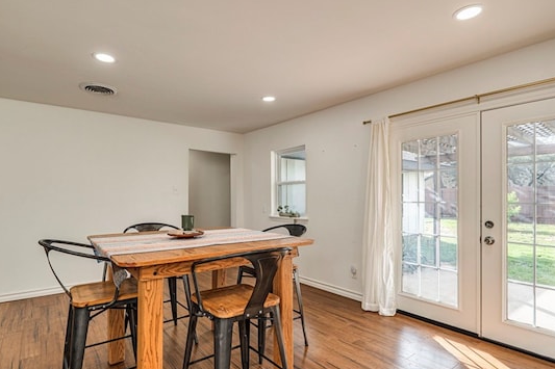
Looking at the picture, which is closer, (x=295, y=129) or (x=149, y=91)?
(x=149, y=91)

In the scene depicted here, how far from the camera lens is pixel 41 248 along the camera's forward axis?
375 cm

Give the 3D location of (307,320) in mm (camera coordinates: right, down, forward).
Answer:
(293, 1357, 3064)

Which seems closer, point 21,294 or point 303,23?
point 303,23

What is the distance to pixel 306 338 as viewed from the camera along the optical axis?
8.55 feet

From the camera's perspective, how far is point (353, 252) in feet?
12.5

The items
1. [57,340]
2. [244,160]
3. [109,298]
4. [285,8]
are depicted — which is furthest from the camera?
[244,160]

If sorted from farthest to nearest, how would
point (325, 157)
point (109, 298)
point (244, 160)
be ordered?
1. point (244, 160)
2. point (325, 157)
3. point (109, 298)

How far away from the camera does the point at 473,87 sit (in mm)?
2885

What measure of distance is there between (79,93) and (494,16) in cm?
384

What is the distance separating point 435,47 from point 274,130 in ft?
9.41

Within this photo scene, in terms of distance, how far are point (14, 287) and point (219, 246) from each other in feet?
11.0

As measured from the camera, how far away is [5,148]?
3563mm

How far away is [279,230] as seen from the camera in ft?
16.1

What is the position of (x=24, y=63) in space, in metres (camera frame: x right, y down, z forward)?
(-2.22, -1.05, 2.67)

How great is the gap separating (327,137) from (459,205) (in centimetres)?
181

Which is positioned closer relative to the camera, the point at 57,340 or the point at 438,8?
the point at 438,8

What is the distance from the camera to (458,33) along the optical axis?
2389mm

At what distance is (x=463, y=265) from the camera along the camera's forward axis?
289 cm

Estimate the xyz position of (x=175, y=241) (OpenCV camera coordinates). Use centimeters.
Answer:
(-69, 39, 206)

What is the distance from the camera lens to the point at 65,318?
2995 mm

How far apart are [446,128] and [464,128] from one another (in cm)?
16

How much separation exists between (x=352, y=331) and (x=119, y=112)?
3960 millimetres
